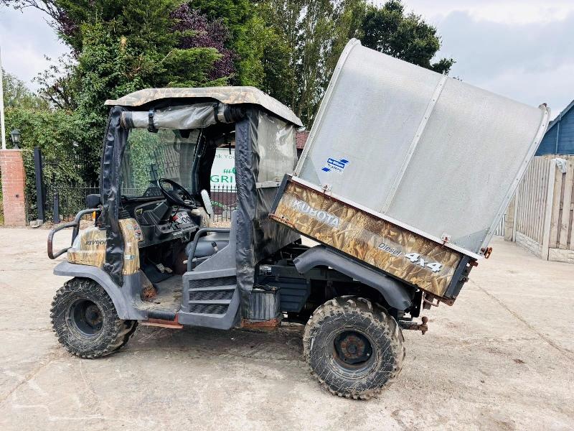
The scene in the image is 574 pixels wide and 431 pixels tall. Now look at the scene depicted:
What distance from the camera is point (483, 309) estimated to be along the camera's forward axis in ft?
20.9

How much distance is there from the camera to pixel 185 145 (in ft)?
16.2

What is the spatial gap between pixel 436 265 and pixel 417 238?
0.25m

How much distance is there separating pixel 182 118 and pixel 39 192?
34.2 feet

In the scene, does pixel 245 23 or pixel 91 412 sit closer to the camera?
pixel 91 412

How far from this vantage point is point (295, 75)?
28.8m

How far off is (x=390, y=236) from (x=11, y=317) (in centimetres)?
482

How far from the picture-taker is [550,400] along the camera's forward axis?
3.80m

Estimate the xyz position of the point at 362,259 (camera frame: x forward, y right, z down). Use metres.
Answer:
(3.47, 0.60, 0.35)

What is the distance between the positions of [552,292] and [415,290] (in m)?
4.81

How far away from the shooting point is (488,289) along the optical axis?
294 inches

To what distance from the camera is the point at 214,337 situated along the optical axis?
4883mm

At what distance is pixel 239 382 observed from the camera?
3.89 m

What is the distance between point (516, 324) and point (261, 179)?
162 inches

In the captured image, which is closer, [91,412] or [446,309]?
[91,412]

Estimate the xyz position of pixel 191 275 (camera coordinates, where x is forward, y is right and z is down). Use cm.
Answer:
(393, -86, 54)

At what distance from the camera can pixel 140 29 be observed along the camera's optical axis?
13.9 metres

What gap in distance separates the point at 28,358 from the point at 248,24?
19085mm

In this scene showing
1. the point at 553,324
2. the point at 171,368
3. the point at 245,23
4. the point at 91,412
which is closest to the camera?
the point at 91,412

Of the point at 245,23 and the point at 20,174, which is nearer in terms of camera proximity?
the point at 20,174

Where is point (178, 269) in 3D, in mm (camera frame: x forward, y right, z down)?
(5133, -1273, 634)

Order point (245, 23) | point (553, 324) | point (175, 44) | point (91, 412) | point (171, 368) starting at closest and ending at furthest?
point (91, 412) → point (171, 368) → point (553, 324) → point (175, 44) → point (245, 23)

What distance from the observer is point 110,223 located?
4008mm
